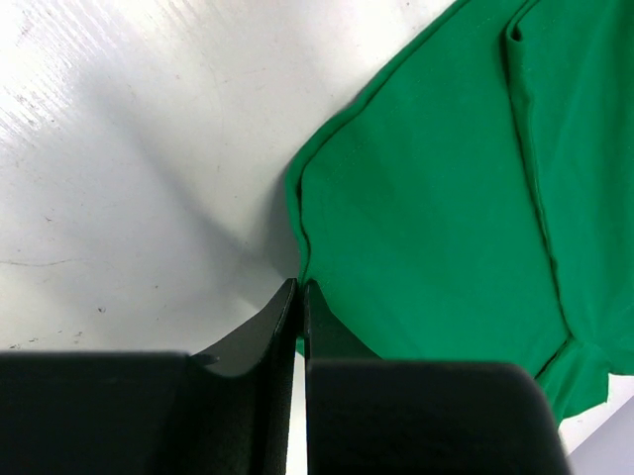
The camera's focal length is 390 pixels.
> Is pixel (149,99) farther from the camera than pixel (236,177)? Write 1 for yes and 0 for no.
0
> How far apart, point to point, are pixel (55,281) and pixel (551,327)? Use cm.
40.4
> What is the distance between pixel (32,450) and pixel (439,105), measured point to point? Use cm.
20.9
> Which is more close to camera, pixel (32,450) or pixel (551,327)?
pixel (32,450)
